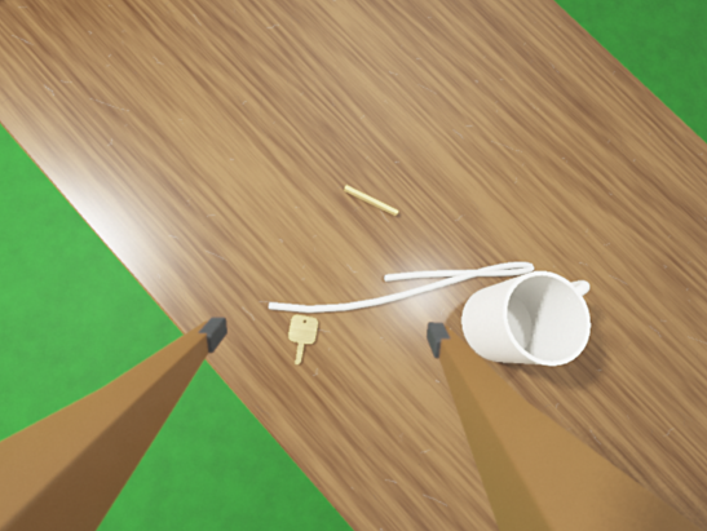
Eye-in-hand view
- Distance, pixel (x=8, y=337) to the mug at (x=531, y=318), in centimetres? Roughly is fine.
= 137
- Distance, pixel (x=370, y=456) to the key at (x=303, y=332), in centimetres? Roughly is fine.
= 14
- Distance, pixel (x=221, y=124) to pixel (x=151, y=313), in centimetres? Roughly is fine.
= 88
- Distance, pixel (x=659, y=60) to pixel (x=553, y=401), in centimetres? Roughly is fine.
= 201
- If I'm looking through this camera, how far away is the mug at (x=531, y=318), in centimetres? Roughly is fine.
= 41
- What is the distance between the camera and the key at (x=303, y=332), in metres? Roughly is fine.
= 0.37
